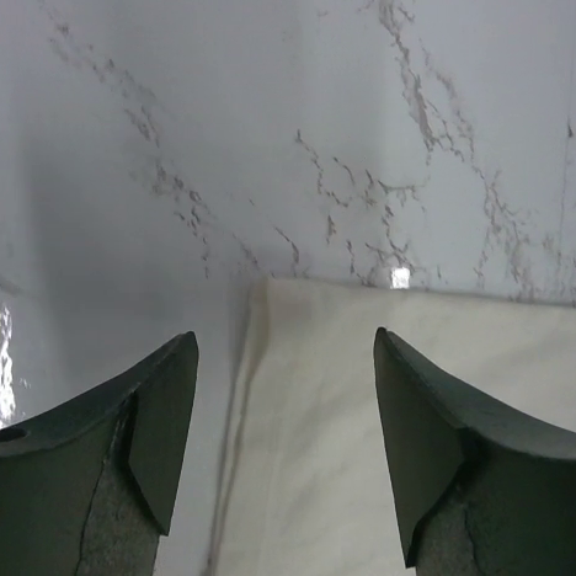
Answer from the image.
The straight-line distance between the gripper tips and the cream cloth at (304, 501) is 3.1 inches.
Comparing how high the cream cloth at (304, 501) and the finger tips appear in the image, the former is lower.
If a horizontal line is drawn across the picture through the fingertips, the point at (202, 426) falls below it.
